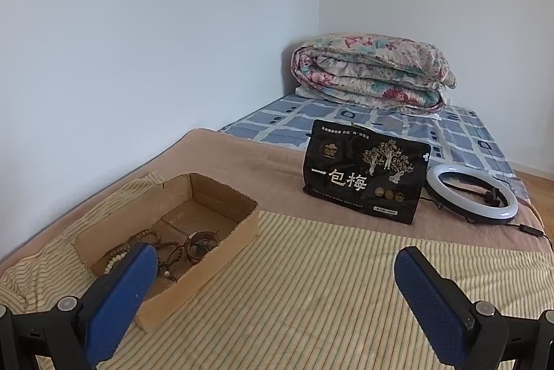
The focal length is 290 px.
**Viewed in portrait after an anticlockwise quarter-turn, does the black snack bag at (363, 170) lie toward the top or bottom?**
top

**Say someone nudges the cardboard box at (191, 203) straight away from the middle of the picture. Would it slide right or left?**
left

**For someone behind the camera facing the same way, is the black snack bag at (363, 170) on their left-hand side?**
no

